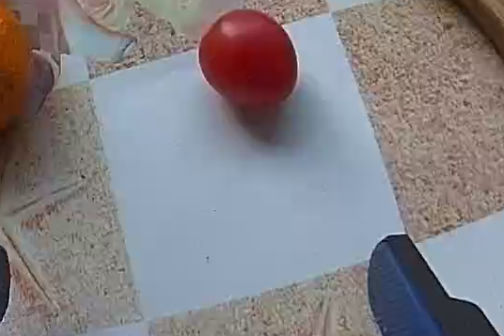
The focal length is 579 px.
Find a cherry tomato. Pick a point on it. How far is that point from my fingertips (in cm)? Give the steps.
Where the fingertips would meet: at (191, 255), depth ≈ 12.9 cm
Cherry tomato: at (246, 57), depth ≈ 12.9 cm
Ahead = object depth - fingertip depth = 12.9 - 12.9 = 0.0 cm
Right of the fingertips ≈ 1.2 cm
Down from the fingertips ≈ -4.5 cm
Total distance = √(ahead² + right² + down²) = √(0.0² + 1.2² + (-4.5)²) = 4.7 cm
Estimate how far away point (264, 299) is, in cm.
13.0
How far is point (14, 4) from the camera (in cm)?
16.1
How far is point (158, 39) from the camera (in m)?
0.152
